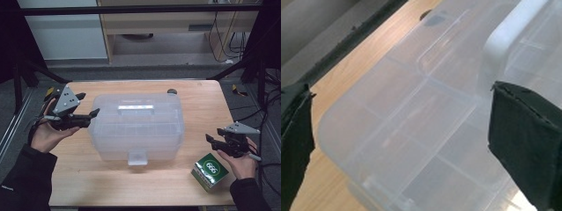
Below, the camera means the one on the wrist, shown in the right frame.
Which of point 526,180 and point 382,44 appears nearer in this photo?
point 526,180

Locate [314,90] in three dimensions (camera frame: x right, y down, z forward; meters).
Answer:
(-0.188, -0.026, 0.506)

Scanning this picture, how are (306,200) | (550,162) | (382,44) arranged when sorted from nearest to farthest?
(550,162) < (306,200) < (382,44)

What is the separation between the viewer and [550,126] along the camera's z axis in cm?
8.0

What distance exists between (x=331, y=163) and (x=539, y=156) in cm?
36.7

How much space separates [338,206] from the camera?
1.214ft

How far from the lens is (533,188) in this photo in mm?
87

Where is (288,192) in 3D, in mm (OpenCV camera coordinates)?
(-35, 23, 75)

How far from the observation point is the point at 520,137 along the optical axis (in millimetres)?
94

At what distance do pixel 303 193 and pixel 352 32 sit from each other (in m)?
1.352

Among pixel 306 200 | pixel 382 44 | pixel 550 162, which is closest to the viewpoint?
pixel 550 162

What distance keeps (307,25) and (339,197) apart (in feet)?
5.332

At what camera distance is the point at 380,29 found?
0.573m

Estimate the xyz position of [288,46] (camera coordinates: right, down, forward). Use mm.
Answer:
(-794, -354, 1673)

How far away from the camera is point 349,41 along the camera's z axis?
5.120 feet

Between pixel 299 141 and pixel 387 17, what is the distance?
1.621 meters

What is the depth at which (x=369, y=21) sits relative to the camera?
5.357 ft

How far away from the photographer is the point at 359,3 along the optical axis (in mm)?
1764

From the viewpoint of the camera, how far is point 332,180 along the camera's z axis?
0.393m

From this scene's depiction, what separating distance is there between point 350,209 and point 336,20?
155.8cm
